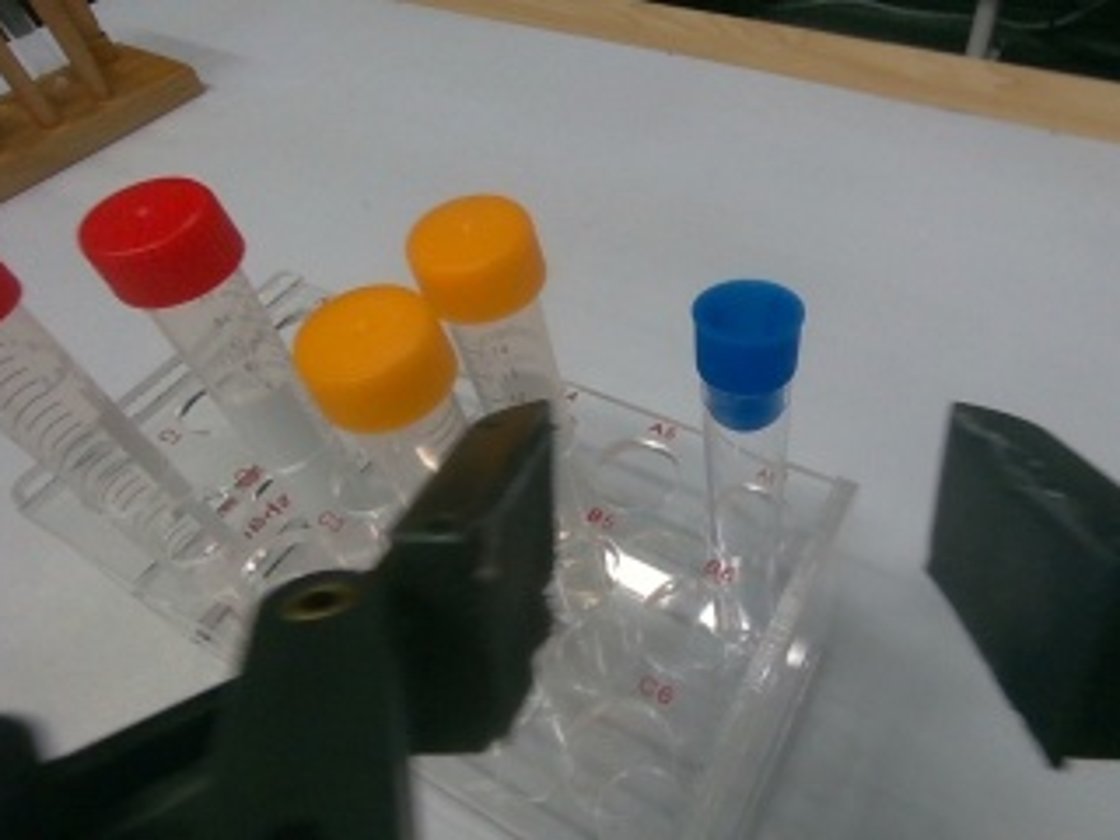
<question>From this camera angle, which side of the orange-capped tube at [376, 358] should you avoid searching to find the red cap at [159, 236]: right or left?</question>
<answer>Right</answer>
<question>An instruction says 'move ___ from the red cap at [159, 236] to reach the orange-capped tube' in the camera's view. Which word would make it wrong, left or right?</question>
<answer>Left</answer>
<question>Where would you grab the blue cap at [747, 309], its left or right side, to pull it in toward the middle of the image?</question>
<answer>Left</answer>
